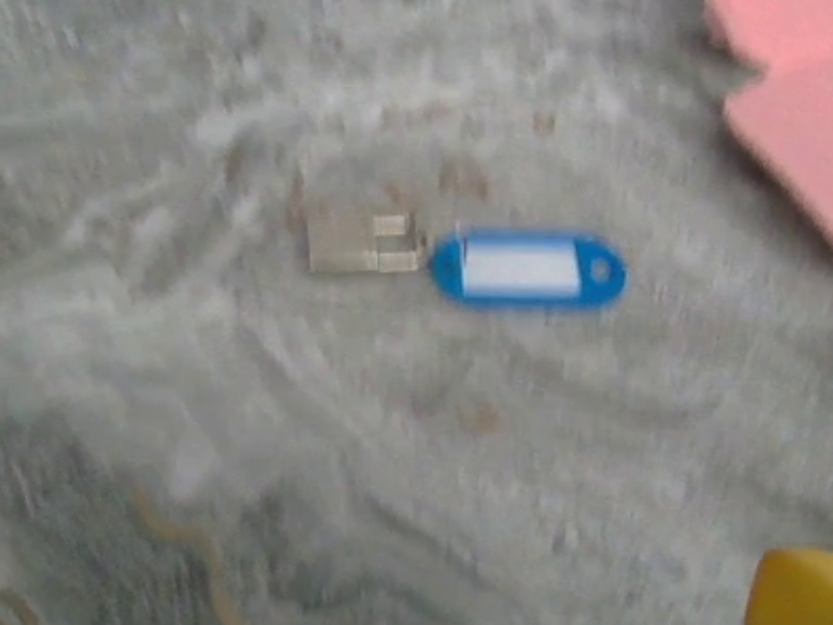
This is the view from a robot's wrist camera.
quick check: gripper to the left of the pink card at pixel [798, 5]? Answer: Yes
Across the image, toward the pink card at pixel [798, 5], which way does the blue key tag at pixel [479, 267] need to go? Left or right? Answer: Right
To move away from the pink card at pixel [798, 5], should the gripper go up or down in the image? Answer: Down
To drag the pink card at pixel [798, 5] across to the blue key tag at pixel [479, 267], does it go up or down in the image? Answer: Down
